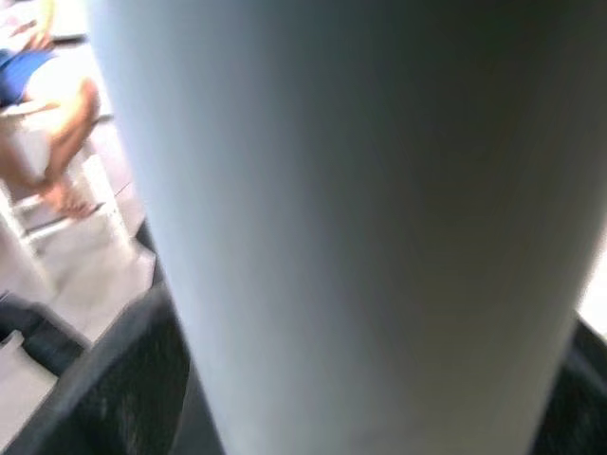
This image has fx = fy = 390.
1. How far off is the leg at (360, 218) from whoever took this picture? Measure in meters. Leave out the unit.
0.047
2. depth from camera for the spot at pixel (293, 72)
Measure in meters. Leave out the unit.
0.043
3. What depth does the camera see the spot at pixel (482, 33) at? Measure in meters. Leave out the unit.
0.040
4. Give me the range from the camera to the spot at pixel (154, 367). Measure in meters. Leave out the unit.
0.064
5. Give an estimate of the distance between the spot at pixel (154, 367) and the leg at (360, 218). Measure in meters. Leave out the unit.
0.044
